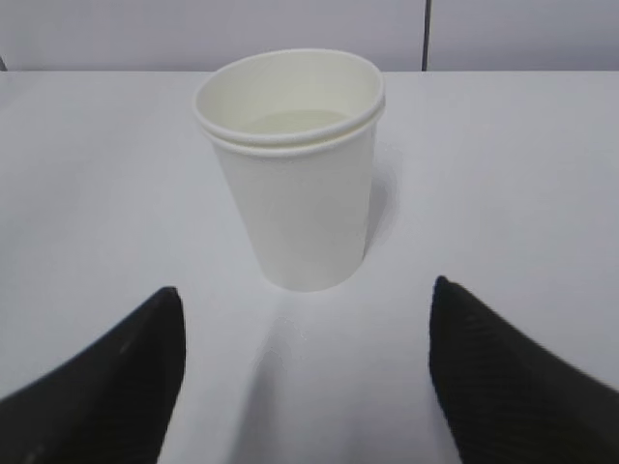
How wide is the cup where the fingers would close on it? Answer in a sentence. It measures about 5.9 cm.
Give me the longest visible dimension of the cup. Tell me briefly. 10.2 cm or so.
